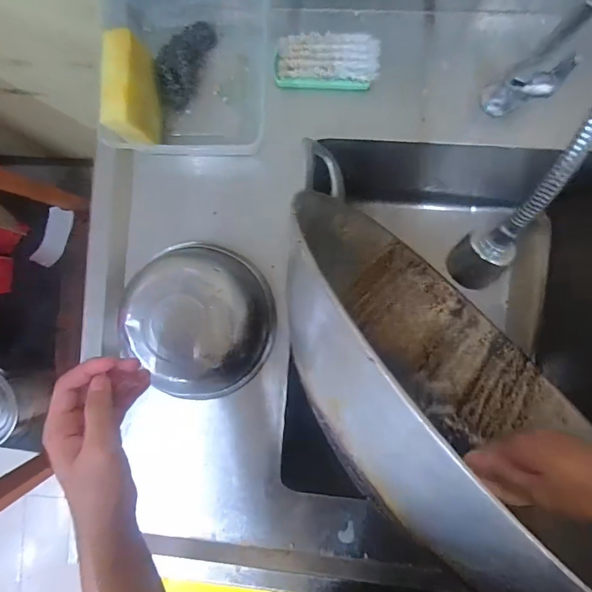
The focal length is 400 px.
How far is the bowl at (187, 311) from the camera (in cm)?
48.6
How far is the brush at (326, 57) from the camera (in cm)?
49.4
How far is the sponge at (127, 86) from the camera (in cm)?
47.1
